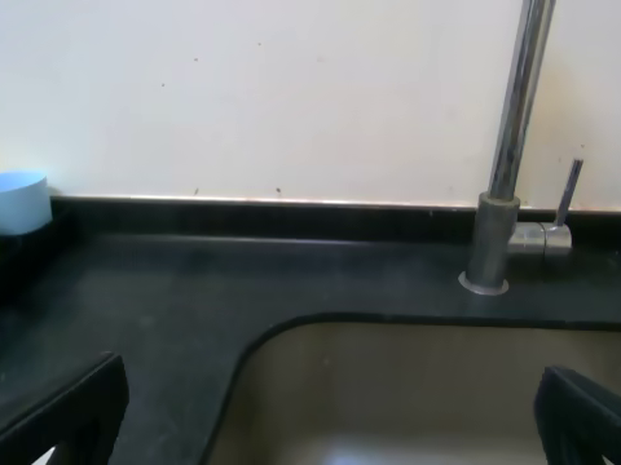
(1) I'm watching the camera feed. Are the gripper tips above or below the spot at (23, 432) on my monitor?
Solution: Above.
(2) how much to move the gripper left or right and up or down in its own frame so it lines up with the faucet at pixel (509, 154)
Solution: Right 5.7 inches and down 1.4 inches.
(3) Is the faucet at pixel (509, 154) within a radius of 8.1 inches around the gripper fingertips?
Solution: Nope.
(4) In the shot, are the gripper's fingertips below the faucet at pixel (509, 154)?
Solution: Yep.
